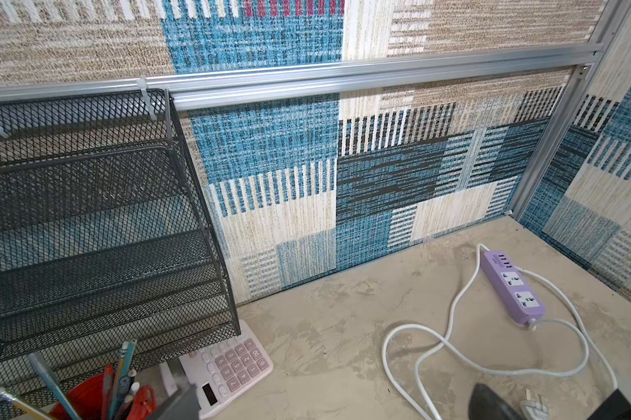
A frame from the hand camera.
> Does a 80 mm opening suffice to grasp the purple power strip at pixel x=525, y=306 across its width? Return a boolean.
True
